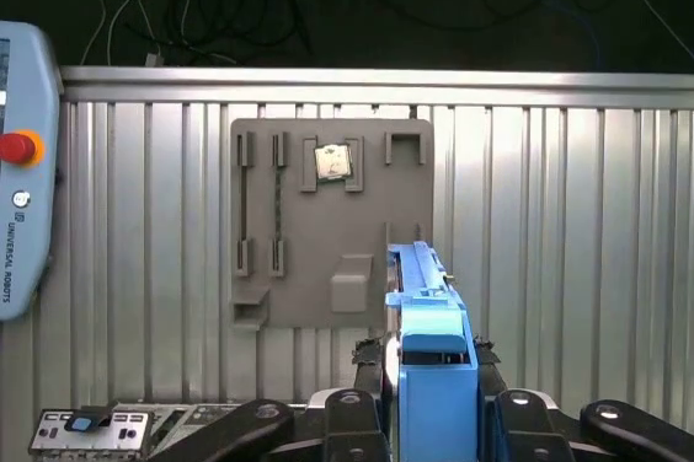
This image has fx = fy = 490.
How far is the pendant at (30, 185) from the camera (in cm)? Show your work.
Real span ≈ 27.5 cm
Opposite edges: (30, 25), (30, 302)
Span in pixels = 302 - 25 = 277 px
Depth = focal length * real span / span in pixels = 490 * 27.5 / 277 = 48.6 cm
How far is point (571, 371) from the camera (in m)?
0.516
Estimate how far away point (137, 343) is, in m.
0.514
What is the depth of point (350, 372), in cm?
51.3
